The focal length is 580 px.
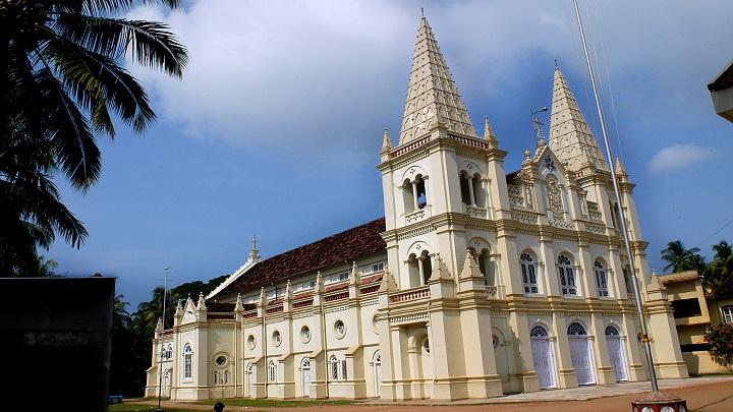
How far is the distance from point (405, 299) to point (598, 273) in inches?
548

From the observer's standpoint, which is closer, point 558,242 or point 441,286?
point 441,286

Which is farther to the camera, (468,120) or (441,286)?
(468,120)

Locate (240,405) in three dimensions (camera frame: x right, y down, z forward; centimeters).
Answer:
(-666, 1057, 3089)

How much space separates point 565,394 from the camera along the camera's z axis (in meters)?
25.0

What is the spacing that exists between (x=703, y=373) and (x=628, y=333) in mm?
8693

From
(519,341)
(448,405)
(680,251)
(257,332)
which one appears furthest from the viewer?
(680,251)

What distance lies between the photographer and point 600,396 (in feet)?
75.9

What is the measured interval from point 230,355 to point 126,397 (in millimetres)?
22400

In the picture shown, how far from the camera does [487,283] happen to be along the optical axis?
97.6 feet

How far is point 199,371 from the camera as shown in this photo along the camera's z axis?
41375mm

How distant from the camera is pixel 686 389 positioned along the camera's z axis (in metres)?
24.8

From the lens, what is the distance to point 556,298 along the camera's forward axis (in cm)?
3089

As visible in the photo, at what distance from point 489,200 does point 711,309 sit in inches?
907

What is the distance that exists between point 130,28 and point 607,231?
99.6 ft

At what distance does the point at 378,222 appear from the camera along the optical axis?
42.7 metres

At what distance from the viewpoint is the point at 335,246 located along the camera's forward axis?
1721 inches

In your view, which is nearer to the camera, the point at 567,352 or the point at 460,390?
the point at 460,390

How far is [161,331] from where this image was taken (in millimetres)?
49656

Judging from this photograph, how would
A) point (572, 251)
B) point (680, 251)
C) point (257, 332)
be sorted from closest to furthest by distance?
point (572, 251) → point (257, 332) → point (680, 251)

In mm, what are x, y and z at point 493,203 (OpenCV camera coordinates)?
(6638, -107, 30547)

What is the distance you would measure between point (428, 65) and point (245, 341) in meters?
24.1

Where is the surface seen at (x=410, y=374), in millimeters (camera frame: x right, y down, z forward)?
(2088, 7968, 27500)
